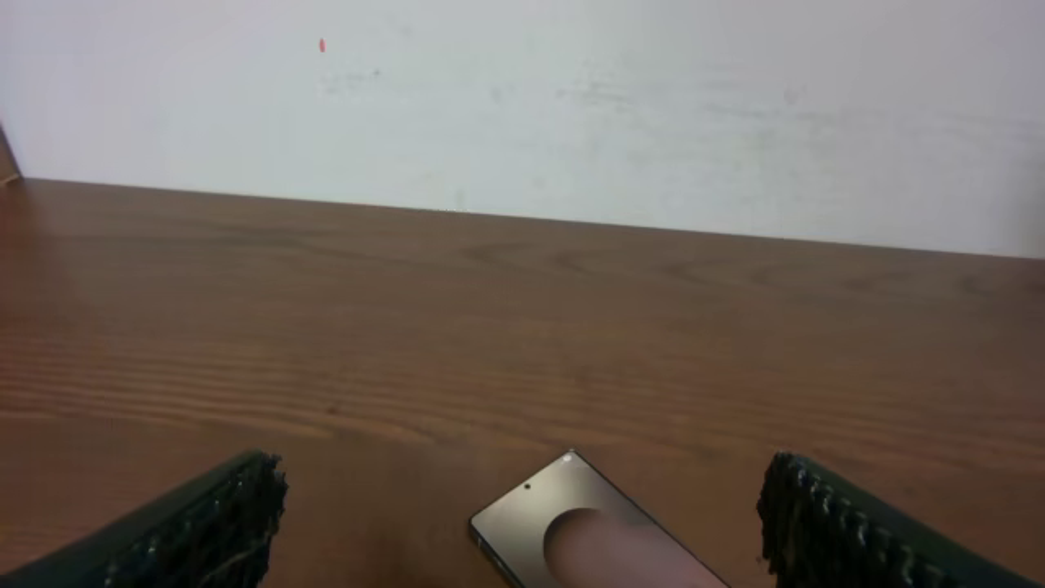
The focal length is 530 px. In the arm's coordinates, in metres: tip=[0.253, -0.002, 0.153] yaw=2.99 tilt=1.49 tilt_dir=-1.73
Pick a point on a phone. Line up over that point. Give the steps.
Phone: at (567, 536)
Going straight down, the gripper lands: below the picture
Error right in the picture ≈ 0.036 m
Error up in the picture ≈ 0.103 m
Picture right, in the arm's axes = (cos(yaw), sin(yaw)) = (cos(2.99), sin(2.99)) = (-0.989, 0.151)
Picture up, in the arm's axes = (-sin(yaw), cos(yaw)) = (-0.151, -0.989)
Move = error right × picture right + error up × picture up = 0.036 × (-0.989, 0.151) + 0.103 × (-0.151, -0.989) = (-0.051, -0.096) m
Goal = tip + move = (0.253, -0.002) + (-0.051, -0.096) = (0.202, -0.098) m
Distance to move = √((-0.051)² + (-0.096)²) = 0.109 m
Lined up before moving (within 0.02 m)? 0.109 ≥ 0.02, so no
